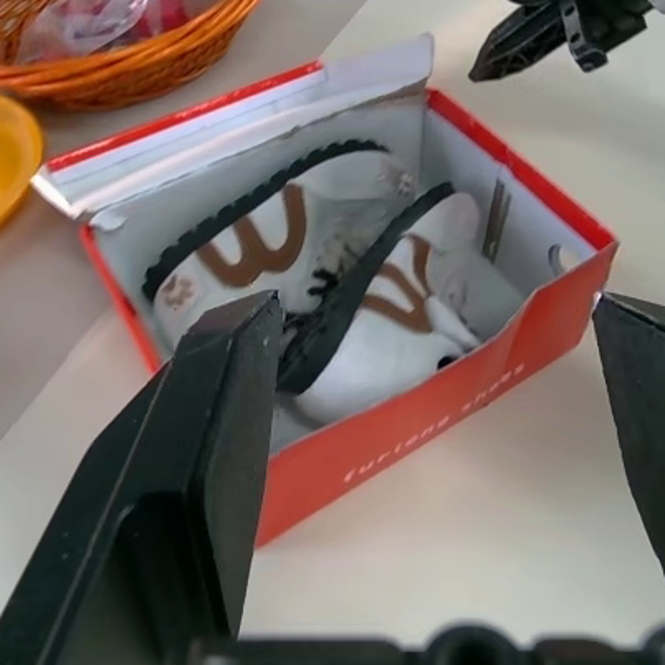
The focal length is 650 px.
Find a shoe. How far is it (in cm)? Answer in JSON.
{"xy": [291, 235], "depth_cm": 31.8}
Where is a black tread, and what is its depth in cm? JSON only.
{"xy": [214, 224], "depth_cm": 31.5}
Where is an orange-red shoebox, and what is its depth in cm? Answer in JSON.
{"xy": [141, 186], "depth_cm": 30.3}
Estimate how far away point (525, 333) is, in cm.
26.7
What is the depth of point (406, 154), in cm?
36.3
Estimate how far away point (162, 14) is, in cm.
44.3
